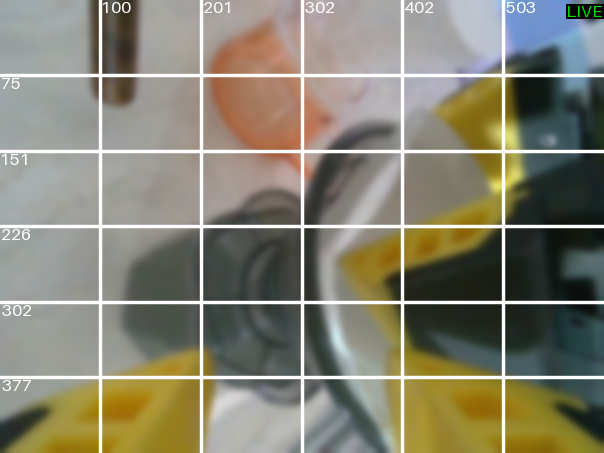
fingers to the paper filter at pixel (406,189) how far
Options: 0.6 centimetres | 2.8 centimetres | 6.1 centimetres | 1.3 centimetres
6.1 centimetres
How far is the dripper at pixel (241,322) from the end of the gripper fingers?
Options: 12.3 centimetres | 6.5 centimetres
6.5 centimetres
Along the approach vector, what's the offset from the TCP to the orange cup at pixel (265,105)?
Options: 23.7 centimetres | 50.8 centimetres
23.7 centimetres
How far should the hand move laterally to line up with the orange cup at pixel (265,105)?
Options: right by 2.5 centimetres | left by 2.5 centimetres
left by 2.5 centimetres
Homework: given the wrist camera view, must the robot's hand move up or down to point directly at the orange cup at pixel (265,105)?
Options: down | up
up
